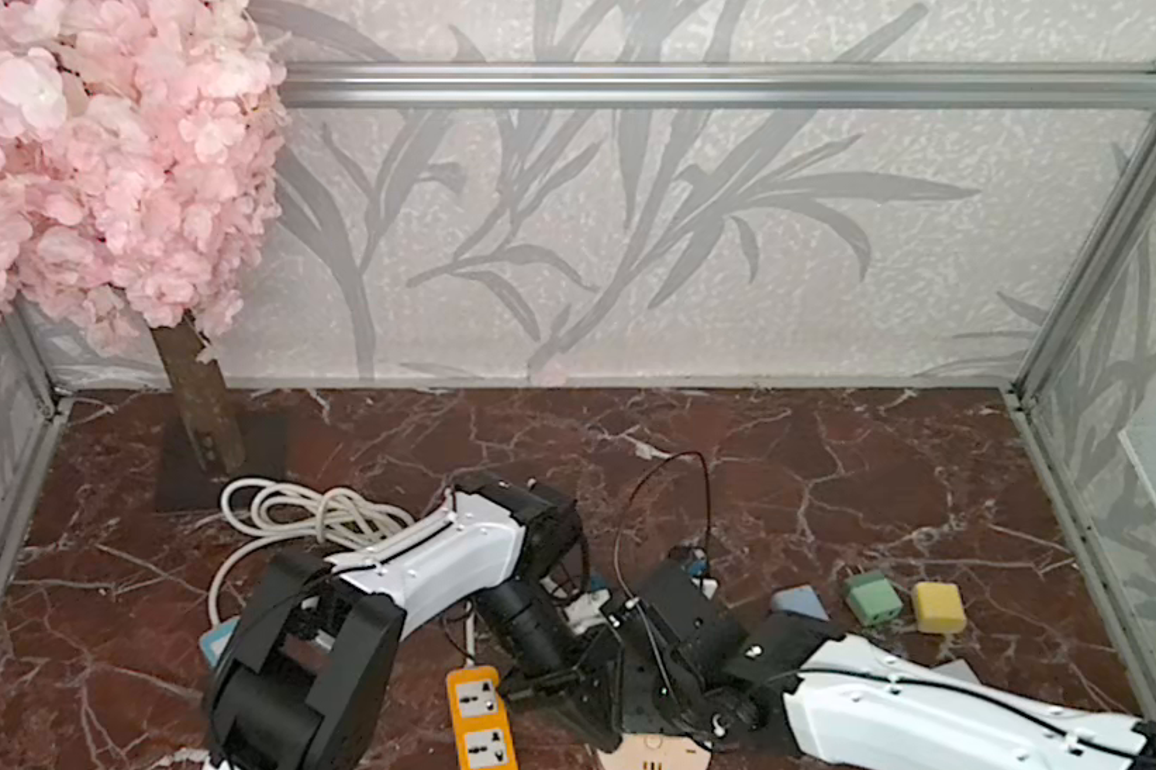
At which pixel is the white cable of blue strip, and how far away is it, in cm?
(271, 511), 109.8 cm
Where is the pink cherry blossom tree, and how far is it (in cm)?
(58, 106), 59.0 cm
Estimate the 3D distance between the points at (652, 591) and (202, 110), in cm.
43.3
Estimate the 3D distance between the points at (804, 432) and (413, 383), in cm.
46.0
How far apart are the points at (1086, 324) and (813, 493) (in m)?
0.363
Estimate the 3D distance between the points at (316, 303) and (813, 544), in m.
0.609
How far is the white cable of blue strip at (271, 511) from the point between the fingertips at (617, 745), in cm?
44.2
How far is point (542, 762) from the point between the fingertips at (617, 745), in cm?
7.5
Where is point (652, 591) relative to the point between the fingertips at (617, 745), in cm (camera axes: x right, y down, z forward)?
-0.2, -15.8, -21.3
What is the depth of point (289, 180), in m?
1.063
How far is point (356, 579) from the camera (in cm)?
64.1
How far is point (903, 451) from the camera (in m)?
1.174
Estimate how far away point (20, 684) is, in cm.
98.6
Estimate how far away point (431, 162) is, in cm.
104.4
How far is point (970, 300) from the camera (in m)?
1.188
